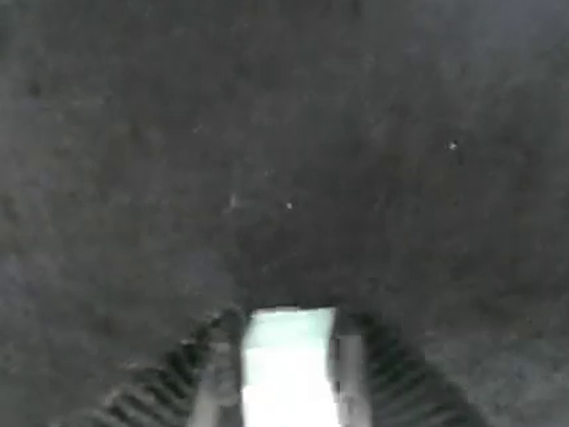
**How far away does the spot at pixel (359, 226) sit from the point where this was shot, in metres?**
0.134 metres from the camera.

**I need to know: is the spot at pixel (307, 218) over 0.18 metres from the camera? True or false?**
False.

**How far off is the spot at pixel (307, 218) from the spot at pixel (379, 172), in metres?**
Best guess: 0.019 metres.

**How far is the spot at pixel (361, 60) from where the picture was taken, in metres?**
0.124 metres.

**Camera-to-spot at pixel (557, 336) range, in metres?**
It's 0.139 metres away.

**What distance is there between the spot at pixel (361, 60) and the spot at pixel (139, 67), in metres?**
About 0.046 metres.

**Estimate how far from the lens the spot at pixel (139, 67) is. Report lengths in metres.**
Depth: 0.128 metres.

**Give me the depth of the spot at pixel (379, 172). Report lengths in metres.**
Estimated at 0.130 metres.

